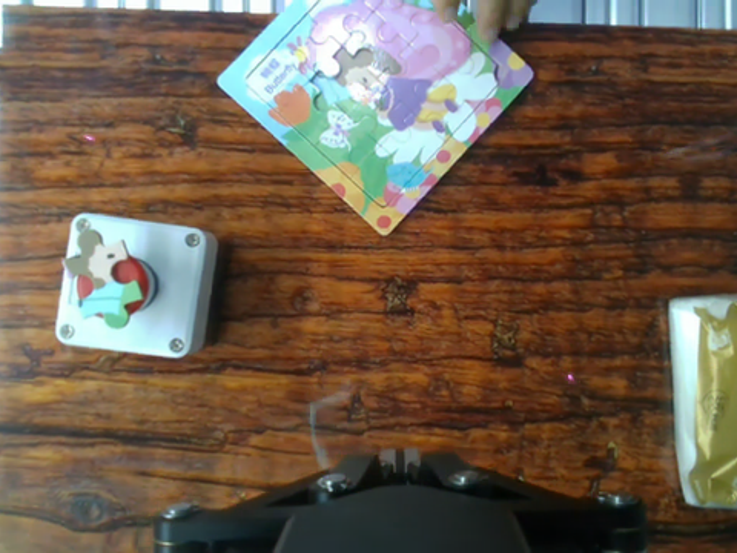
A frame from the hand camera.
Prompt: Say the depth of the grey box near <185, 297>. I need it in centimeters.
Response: about 38.5 cm

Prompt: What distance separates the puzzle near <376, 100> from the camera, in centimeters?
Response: about 45.1 cm

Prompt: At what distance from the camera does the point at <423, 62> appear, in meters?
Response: about 0.451 m

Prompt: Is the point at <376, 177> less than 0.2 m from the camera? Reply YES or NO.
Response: NO

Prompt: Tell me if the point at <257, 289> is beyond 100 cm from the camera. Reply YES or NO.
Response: NO

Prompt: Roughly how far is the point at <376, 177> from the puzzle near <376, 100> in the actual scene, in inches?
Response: about 2.0 in

